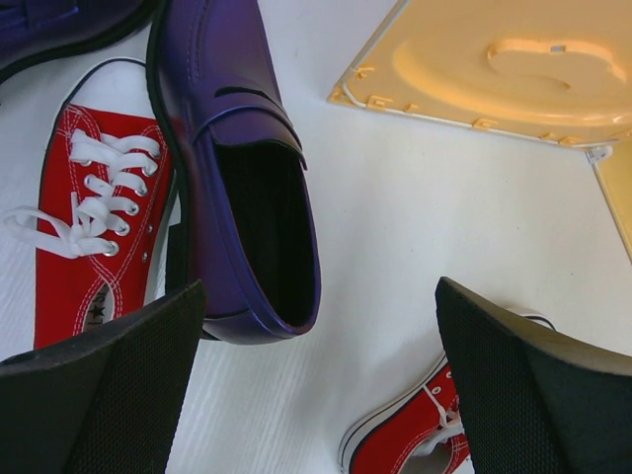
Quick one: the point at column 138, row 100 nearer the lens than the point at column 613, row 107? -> yes
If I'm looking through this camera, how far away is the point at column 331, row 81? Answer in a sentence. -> I'd estimate 14.9 inches.
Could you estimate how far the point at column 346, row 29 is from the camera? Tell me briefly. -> Estimated at 15.4 inches.
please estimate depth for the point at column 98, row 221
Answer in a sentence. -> The camera is 9.2 inches from the point at column 98, row 221.
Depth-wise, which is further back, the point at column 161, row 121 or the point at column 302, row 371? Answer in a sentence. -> The point at column 302, row 371 is more distant.
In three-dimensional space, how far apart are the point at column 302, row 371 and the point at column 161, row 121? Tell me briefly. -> Straight line: 9.1 inches.
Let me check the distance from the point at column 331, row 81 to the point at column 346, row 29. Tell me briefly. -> roughly 2.4 inches
